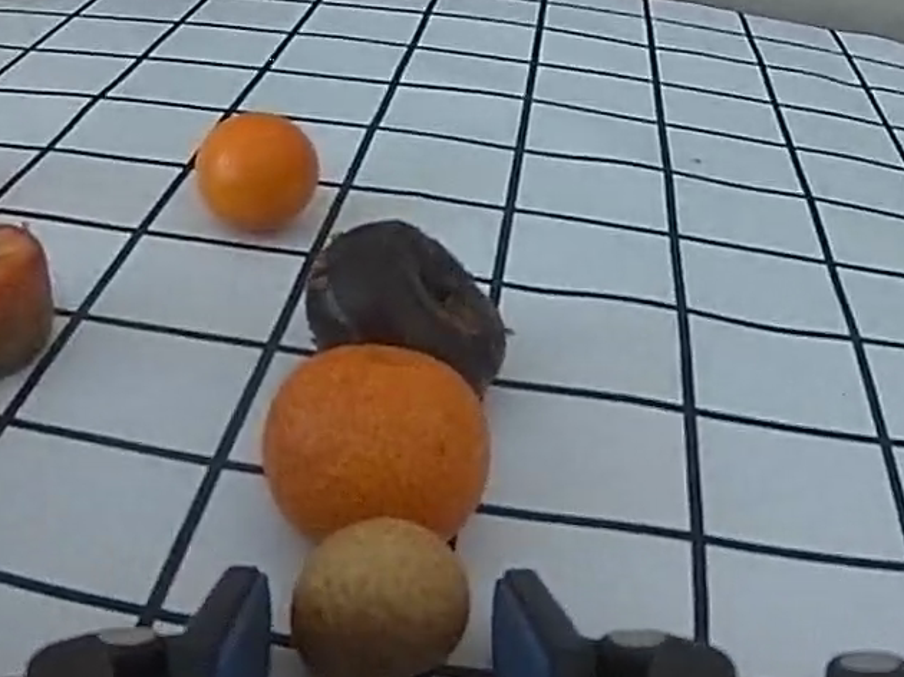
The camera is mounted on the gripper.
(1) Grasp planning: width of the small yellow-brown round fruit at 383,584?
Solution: Approximately 2.6 centimetres
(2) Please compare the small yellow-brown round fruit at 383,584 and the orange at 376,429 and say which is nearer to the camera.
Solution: The small yellow-brown round fruit
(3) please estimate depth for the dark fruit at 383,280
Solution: Approximately 20.7 centimetres
